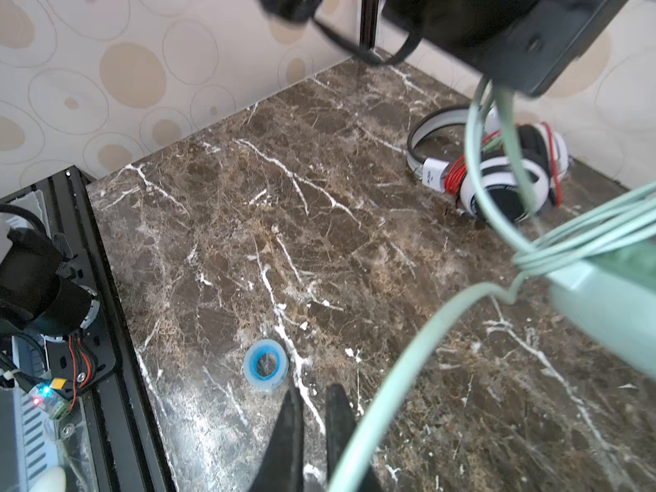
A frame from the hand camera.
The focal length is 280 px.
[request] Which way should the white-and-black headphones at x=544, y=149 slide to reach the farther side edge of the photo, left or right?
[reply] Left
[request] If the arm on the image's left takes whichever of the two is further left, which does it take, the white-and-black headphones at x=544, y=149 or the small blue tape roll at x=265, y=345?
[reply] The small blue tape roll
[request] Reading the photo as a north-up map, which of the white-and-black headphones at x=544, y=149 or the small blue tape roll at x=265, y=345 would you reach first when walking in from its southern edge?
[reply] The small blue tape roll
